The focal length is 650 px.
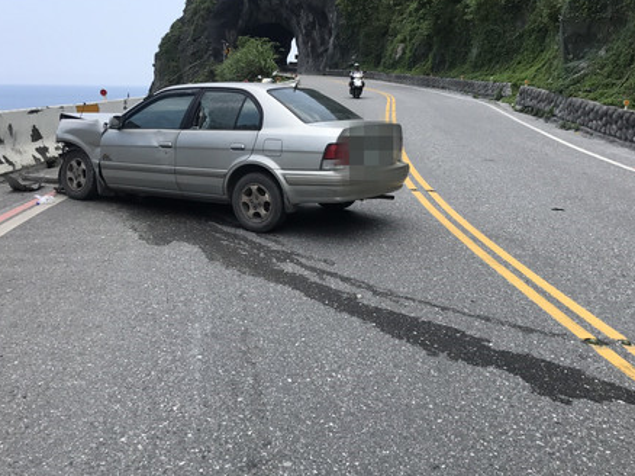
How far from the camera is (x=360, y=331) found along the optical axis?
14.6 feet

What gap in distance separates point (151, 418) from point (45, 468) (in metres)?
0.56

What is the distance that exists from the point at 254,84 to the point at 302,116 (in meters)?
0.83

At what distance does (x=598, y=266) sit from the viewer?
5.96m

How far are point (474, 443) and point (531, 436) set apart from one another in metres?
0.30

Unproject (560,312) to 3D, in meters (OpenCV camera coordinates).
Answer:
(1.76, 0.54, 4.81)

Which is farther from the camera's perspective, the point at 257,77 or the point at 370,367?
the point at 257,77

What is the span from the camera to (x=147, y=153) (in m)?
7.74

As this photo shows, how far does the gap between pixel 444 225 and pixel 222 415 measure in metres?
4.56

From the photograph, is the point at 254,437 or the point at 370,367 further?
the point at 370,367

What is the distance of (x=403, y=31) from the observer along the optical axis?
52930 millimetres

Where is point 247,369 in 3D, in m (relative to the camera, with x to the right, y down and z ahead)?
(-0.42, 0.77, 3.86)

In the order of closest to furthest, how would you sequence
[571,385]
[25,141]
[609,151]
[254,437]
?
[254,437] < [571,385] < [25,141] < [609,151]

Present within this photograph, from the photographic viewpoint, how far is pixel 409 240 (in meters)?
6.78

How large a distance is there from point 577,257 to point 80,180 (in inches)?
244

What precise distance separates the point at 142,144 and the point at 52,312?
11.5ft

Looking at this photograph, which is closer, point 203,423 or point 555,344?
point 203,423

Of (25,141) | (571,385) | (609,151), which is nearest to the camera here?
(571,385)

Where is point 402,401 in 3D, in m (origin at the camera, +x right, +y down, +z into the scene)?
(0.45, 0.87, 3.53)

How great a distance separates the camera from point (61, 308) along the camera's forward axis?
4.78 m

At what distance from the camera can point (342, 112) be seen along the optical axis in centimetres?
752

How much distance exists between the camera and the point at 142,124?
791 cm

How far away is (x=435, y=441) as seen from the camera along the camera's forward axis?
10.4ft
